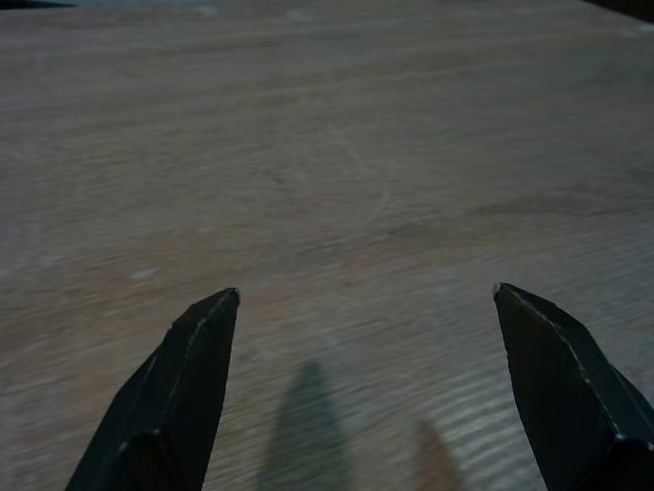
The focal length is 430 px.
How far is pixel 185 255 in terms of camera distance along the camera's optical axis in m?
0.181

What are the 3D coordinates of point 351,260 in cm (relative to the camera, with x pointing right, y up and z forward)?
(1.1, -0.6, 18.1)

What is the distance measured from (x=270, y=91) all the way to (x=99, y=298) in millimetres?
203

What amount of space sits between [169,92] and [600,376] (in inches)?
12.16

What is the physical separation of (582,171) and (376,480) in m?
0.211

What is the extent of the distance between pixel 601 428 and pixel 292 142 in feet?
0.716

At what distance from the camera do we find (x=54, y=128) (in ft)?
0.852

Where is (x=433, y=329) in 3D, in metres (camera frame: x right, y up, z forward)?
(0.039, -0.030, 0.155)

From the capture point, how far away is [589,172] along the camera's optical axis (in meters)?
0.240

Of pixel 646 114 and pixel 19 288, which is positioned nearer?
pixel 19 288

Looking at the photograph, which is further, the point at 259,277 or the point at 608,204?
the point at 608,204

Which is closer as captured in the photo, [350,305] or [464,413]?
[464,413]

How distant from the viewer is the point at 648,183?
23.2cm

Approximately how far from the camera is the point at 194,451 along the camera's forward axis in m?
0.076

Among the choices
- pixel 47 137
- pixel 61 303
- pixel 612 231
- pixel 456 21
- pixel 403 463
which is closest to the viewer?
pixel 403 463

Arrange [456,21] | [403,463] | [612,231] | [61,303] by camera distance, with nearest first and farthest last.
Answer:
[403,463], [61,303], [612,231], [456,21]

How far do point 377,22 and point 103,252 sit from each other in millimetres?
382

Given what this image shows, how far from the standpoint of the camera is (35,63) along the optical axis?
33.4 cm

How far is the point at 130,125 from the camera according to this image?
264 millimetres

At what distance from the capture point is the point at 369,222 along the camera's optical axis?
20.0cm

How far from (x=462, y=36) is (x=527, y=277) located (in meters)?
0.334

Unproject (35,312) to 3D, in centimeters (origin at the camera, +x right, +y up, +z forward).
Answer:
(-10.6, -2.4, 15.6)

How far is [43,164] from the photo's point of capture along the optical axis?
0.229 metres
